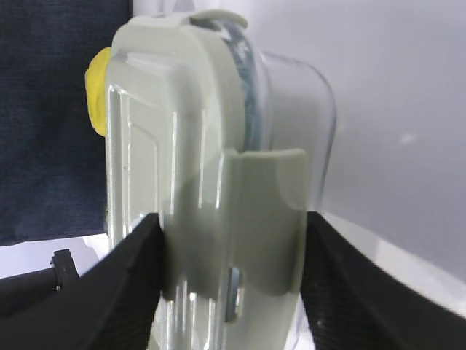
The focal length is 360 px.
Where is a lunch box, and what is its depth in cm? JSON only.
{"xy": [204, 146], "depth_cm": 9.4}
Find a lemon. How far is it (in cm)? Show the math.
Pixel: (97, 92)
Edge pixels: (94, 129), (98, 52)
Apparent size = sqrt((98 - 94)**2 + (129 - 52)**2) = 77 px
Real size ~ 5.6 cm
Distance from the camera = focal length * real size / apparent size = 360 * 5.6 / 77 = 26.2 cm
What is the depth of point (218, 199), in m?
0.092
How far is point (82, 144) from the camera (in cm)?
29.3
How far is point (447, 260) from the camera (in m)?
0.104
